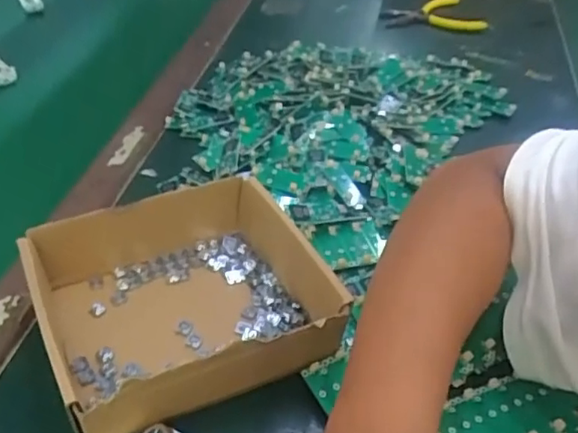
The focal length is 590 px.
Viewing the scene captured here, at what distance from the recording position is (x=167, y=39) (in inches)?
48.64

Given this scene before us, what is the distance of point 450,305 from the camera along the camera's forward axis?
31.3 cm

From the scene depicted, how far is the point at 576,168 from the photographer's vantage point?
317mm

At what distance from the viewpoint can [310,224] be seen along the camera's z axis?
0.456m

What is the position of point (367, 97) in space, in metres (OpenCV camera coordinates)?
(0.077, -0.118, 0.605)

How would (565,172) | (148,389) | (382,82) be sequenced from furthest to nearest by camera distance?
(382,82) > (565,172) > (148,389)

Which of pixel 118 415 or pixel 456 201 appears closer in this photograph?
pixel 118 415

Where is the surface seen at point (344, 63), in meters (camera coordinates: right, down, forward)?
(0.059, -0.164, 0.652)

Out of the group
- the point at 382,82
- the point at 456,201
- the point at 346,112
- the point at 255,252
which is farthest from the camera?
the point at 382,82

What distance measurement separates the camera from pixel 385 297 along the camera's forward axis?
0.304 meters

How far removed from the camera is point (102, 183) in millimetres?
500

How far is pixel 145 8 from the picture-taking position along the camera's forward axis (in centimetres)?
110.2

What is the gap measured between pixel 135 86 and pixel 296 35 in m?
0.448

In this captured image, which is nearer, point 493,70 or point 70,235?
point 70,235

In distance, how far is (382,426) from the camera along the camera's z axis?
238mm

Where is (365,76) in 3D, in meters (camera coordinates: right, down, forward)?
(0.079, -0.144, 0.629)

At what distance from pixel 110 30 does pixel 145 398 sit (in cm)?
87.9

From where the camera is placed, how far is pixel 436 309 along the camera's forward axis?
308 millimetres

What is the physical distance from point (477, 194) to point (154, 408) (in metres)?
0.227

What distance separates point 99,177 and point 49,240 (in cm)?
13.2

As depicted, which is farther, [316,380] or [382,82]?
[382,82]

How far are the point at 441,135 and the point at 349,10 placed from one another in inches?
12.64

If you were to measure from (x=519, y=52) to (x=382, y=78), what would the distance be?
0.205m
